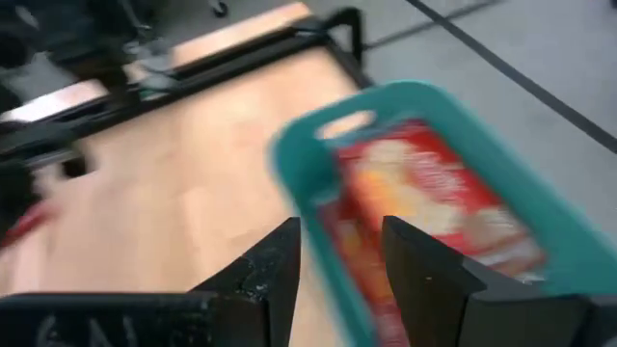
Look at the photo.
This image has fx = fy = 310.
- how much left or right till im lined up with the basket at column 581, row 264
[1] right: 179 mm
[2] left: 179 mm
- [1] right: 179 mm
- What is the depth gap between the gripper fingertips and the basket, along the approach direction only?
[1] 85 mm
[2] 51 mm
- [1] 85 mm
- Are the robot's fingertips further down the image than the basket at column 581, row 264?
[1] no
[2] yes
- [1] no
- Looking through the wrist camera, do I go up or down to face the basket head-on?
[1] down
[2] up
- [1] down
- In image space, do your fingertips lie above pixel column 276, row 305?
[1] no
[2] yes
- [2] yes
